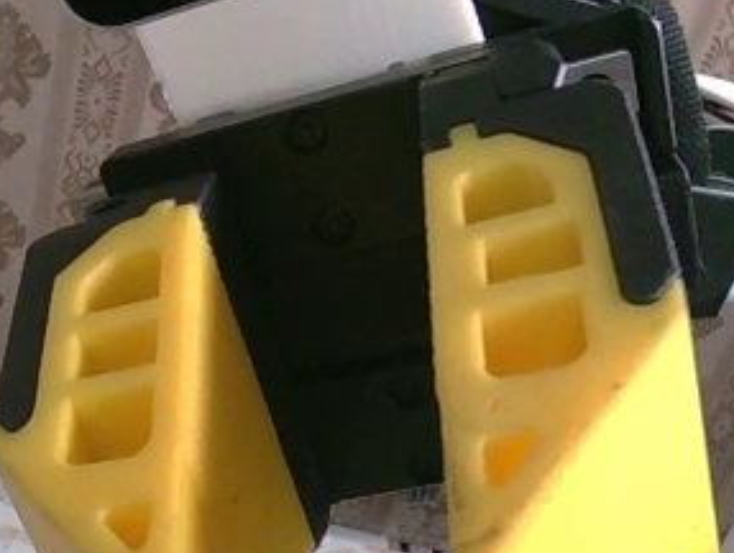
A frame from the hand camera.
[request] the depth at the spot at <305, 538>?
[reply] 14.5cm
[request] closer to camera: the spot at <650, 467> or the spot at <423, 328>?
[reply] the spot at <650, 467>
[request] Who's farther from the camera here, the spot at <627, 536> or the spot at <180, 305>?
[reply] the spot at <180, 305>
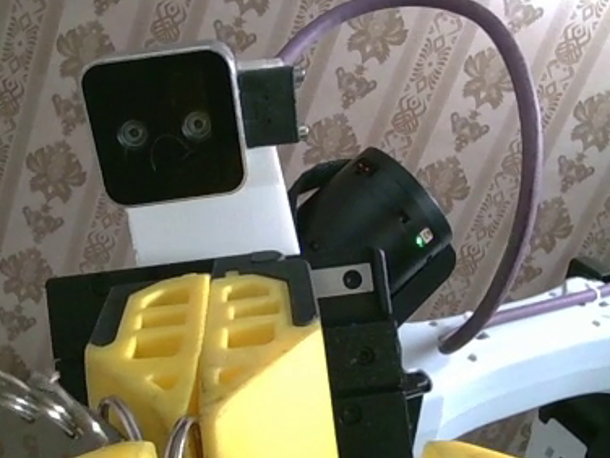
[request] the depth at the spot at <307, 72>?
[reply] 69.7cm
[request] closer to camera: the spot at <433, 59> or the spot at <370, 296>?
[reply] the spot at <370, 296>
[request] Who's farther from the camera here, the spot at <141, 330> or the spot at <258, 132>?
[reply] the spot at <258, 132>
